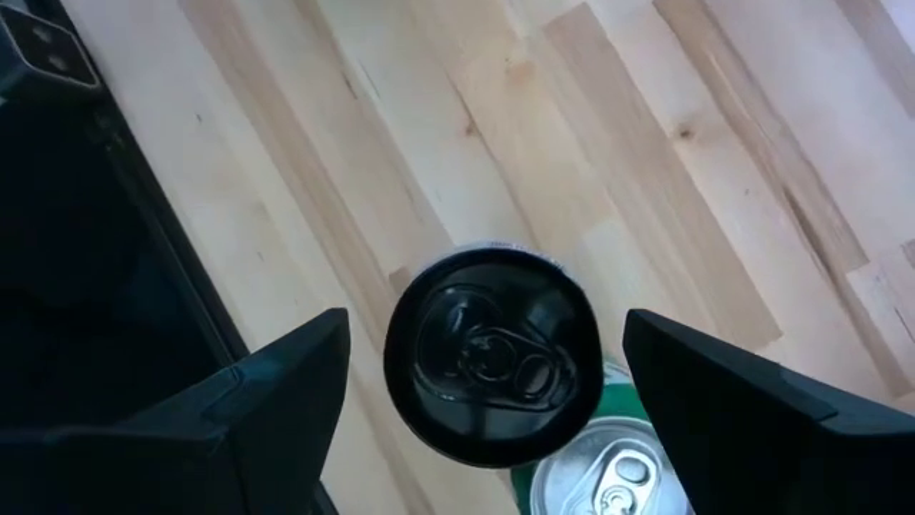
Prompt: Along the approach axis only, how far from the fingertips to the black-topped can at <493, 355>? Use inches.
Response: Still 0.3 inches.

